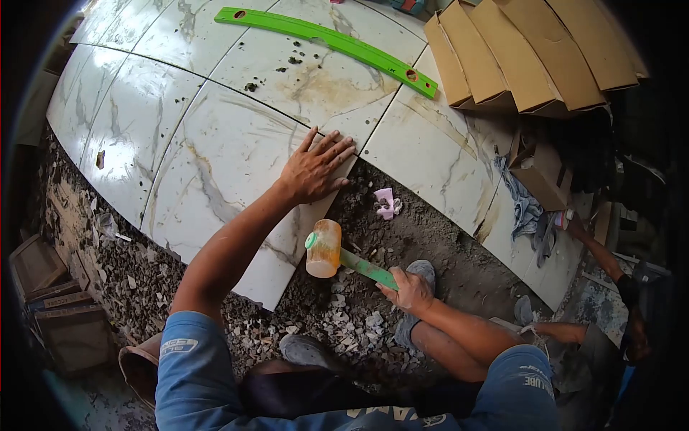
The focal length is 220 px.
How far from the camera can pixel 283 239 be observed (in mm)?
446

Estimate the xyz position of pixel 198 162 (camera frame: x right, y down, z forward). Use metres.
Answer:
(-0.311, -0.123, 0.383)

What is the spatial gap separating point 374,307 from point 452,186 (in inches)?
15.05

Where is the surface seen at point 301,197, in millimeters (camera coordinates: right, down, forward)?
(-78, -40, 390)

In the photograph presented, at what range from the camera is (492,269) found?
0.63 m

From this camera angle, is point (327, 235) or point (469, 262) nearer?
point (327, 235)

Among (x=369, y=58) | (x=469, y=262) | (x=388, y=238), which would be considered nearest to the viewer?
(x=369, y=58)

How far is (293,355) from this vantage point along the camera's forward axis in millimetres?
498

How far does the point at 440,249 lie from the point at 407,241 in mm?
106

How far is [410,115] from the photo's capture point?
45.4cm

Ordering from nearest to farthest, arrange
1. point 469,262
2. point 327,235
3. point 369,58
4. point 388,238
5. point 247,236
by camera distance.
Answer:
point 247,236, point 327,235, point 369,58, point 388,238, point 469,262

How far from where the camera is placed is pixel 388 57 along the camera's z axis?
15.84 inches

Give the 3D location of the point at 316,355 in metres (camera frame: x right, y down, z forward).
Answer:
(-0.076, 0.364, 0.508)

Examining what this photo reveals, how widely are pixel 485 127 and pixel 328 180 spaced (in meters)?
0.49

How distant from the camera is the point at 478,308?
66.6cm

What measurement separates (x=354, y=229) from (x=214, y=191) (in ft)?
1.05

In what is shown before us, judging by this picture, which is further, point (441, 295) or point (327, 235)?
point (441, 295)

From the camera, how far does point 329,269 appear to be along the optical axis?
333 millimetres

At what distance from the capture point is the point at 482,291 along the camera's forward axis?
0.66 m

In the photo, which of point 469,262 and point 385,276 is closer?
point 385,276

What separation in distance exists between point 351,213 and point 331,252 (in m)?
0.16

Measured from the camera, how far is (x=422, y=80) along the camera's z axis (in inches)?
16.91

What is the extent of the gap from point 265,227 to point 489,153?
60.4 centimetres
